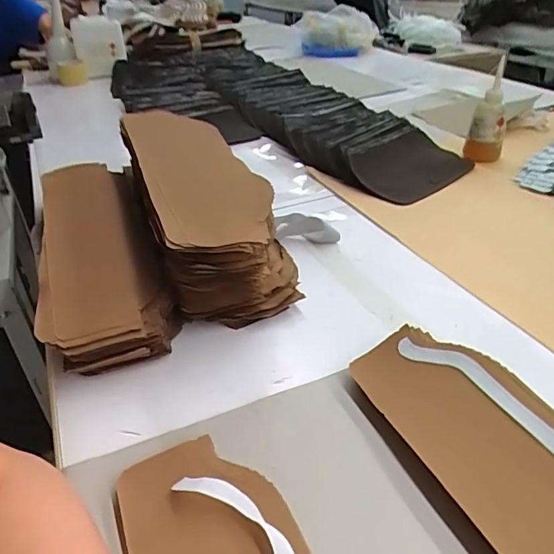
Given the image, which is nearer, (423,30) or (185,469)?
(185,469)

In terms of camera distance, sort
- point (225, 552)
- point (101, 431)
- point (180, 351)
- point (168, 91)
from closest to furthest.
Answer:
point (225, 552) < point (101, 431) < point (180, 351) < point (168, 91)

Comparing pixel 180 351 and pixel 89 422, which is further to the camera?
pixel 180 351

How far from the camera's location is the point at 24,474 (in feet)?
0.94

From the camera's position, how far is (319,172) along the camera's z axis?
0.82 metres

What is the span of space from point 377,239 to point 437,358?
258 millimetres

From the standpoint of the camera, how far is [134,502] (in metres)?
0.34

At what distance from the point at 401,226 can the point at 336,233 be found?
0.11 meters

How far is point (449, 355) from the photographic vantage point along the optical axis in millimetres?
420

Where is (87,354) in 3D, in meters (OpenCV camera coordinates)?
(-0.168, 0.069, 0.415)

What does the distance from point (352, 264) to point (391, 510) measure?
32.1 cm

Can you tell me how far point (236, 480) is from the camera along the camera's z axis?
0.35m

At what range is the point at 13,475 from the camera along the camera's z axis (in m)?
0.28

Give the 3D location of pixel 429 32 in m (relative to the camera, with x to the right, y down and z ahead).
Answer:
(0.653, -1.049, 2.003)

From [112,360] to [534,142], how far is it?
0.93 m

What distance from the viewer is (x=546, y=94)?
1.03 metres

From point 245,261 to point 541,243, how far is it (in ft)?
1.36

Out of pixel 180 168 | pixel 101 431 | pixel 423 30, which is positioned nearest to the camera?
pixel 101 431

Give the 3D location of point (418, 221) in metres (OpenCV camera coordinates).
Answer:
(0.210, -0.083, 0.693)

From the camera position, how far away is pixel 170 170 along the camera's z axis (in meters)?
0.71

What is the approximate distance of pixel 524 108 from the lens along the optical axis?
100.8 cm

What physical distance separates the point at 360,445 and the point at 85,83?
118.0 cm

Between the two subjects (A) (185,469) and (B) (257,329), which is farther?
(B) (257,329)
